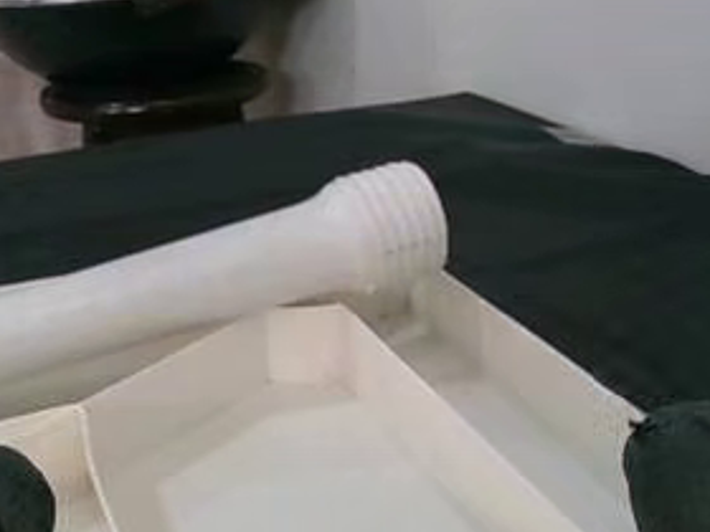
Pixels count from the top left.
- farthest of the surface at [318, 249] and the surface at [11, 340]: The surface at [318, 249]
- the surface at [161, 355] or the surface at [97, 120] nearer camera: The surface at [161, 355]
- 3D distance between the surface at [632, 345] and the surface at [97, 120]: 77.2 centimetres
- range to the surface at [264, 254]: 41.0 centimetres
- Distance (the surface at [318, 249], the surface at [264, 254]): 2.2 centimetres
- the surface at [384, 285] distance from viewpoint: 42.2 centimetres
